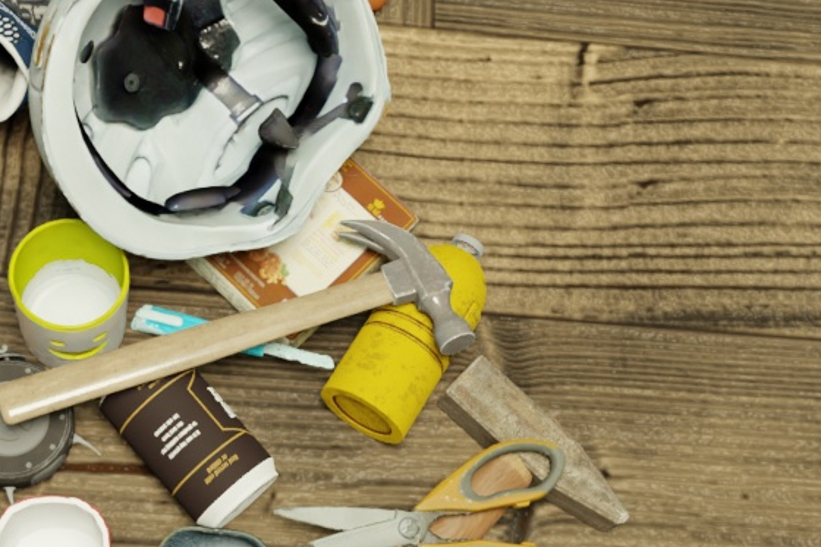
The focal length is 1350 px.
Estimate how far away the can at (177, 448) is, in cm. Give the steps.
Endpoints: (136, 386), (244, 511)
Real size ≈ 11.8 cm
Size in pixels = √((244 − 136)² + (511 − 386)²) = 165 px
Distance = focal length × real size ÷ size in pixels = 1350 × 11.8 ÷ 165 = 96.5 cm
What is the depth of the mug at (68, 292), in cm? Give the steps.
Endpoints: (59, 219), (59, 366)
Real size ≈ 10.6 cm
Size in pixels = 366 − 219 = 147 px
Distance = focal length × real size ÷ size in pixels = 1350 × 10.6 ÷ 147 = 97.3 cm
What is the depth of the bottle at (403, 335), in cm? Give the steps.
Endpoints: (468, 248), (352, 428)
Real size ≈ 16.0 cm
Size in pixels = √((468 − 352)² + (428 − 248)²) = 214 px
Distance = focal length × real size ÷ size in pixels = 1350 × 16.0 ÷ 214 = 100.9 cm
